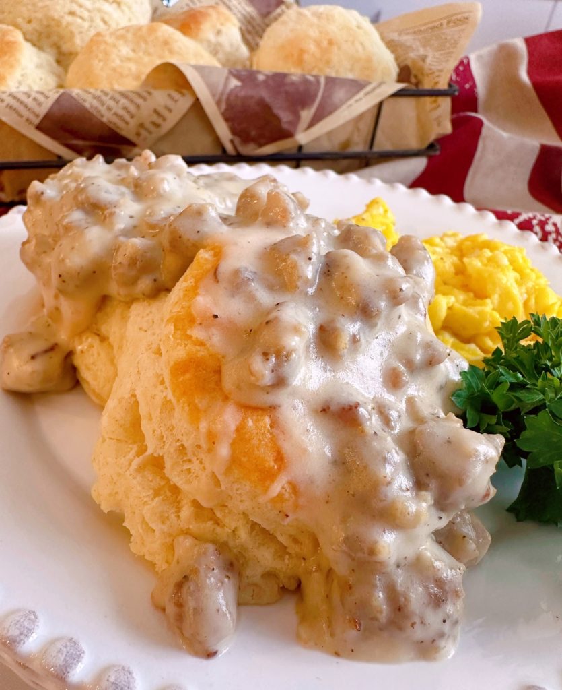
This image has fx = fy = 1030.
Q1. the depth at the biscuit in basket at (132, 56)? (Unit: cm) Digits only.
A1. 49.4

